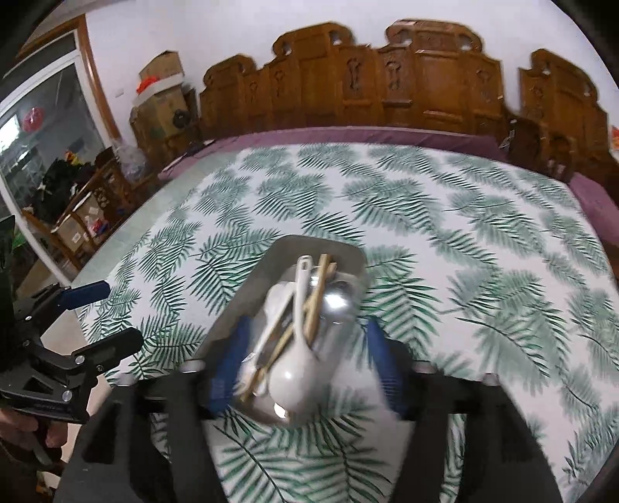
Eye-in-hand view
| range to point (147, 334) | 30.3 cm |
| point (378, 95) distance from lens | 99.8 cm |
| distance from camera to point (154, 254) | 45.6 cm |
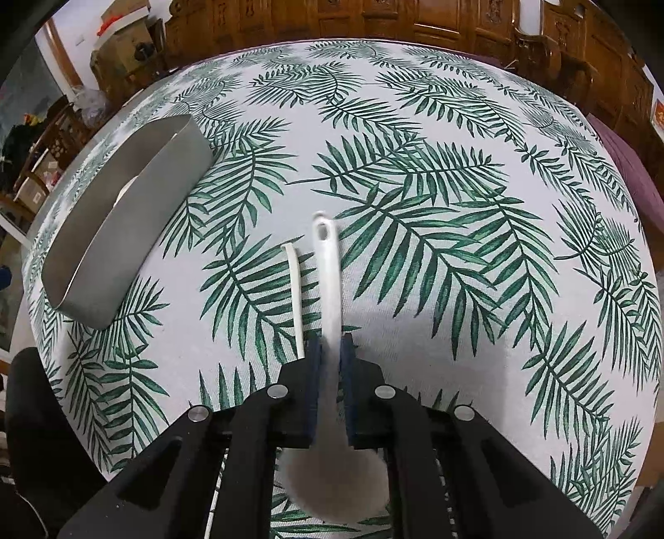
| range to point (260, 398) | 7.5 cm |
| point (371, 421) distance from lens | 7.1 cm |
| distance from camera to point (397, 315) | 13.4 cm |
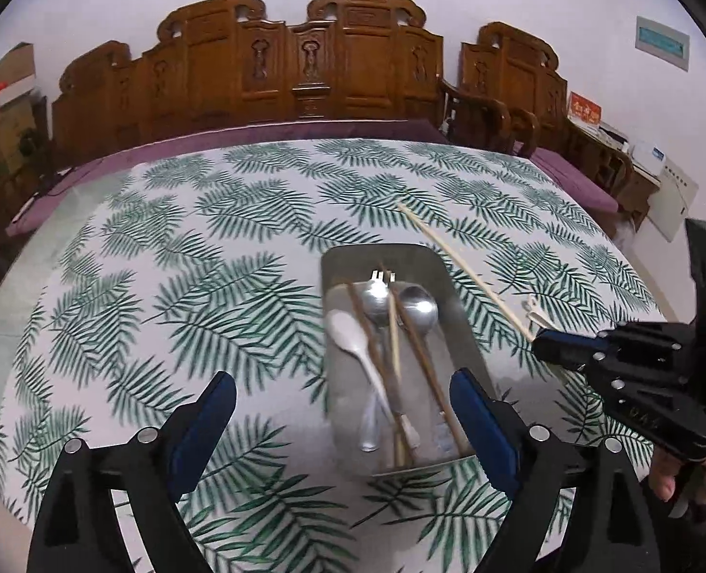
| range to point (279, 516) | 16.6 cm |
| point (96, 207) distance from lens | 44.8 cm |
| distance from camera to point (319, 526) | 16.4 cm |
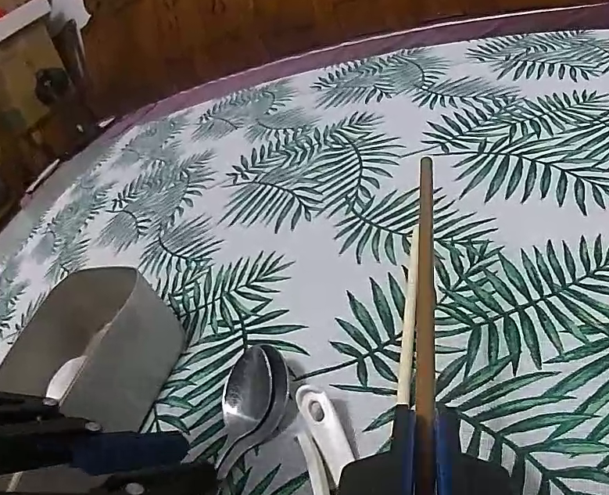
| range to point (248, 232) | 37.6 cm |
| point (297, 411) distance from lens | 22.3 cm |
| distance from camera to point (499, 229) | 26.2 cm |
